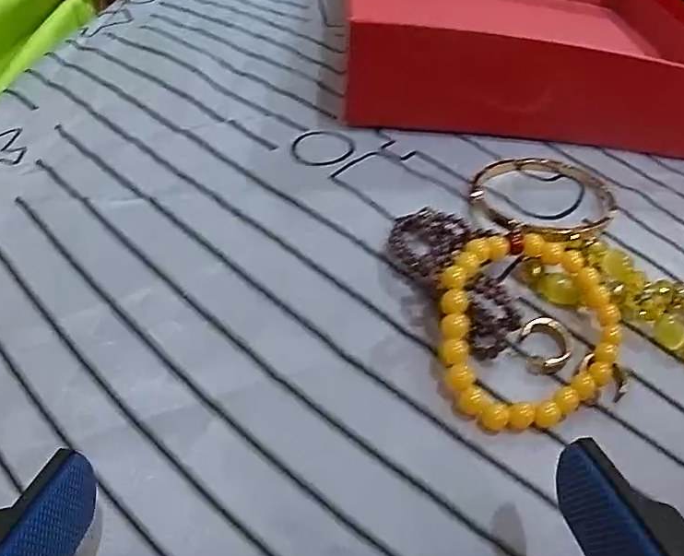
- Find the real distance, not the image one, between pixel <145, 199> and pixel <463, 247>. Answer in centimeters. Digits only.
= 11.5
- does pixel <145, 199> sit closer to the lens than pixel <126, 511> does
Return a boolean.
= False
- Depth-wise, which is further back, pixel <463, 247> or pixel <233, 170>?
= pixel <233, 170>
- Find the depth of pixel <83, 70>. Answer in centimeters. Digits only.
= 27.0
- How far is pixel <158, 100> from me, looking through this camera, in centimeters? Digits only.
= 24.9
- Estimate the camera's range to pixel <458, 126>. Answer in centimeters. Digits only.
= 23.7
